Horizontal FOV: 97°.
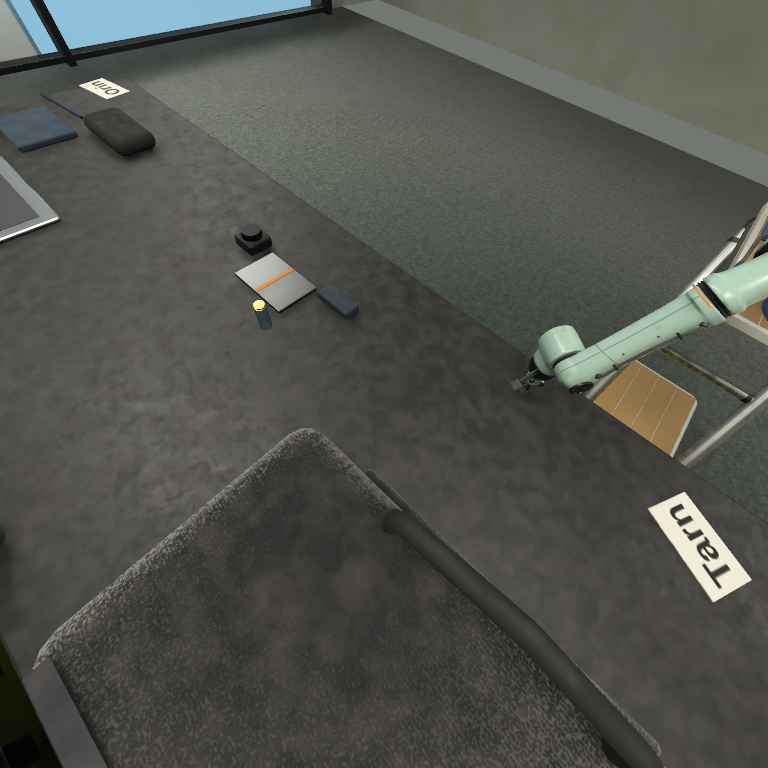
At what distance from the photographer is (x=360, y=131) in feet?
10.15

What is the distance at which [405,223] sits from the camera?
8.093 ft

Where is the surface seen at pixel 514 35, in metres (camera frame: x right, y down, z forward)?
(1.686, -4.503, 4.362)

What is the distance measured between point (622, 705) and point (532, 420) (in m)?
0.57

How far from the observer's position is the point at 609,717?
0.33 meters

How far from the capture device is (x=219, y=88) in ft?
10.80

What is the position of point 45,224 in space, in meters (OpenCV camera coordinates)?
(-1.106, -0.521, 1.103)

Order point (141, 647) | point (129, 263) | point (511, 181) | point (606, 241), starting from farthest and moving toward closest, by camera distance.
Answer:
point (511, 181) > point (606, 241) > point (129, 263) > point (141, 647)

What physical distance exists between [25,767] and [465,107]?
5.08 m

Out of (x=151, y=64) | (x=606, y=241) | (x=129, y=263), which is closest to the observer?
(x=129, y=263)

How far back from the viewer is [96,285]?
1.01 metres

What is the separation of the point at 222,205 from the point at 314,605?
4.381 ft

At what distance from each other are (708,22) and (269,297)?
17.523 feet

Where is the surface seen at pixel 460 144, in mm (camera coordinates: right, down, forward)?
(708, -2218, 3126)

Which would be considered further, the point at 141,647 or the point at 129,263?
the point at 129,263

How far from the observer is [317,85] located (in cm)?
350.5

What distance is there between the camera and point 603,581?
28.27 inches

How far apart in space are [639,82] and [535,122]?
63.02 inches

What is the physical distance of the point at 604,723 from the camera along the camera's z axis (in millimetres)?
332

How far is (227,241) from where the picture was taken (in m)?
1.15

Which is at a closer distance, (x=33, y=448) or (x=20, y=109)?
(x=33, y=448)

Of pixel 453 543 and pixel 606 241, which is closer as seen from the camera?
pixel 453 543

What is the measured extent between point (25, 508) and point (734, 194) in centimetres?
501.1
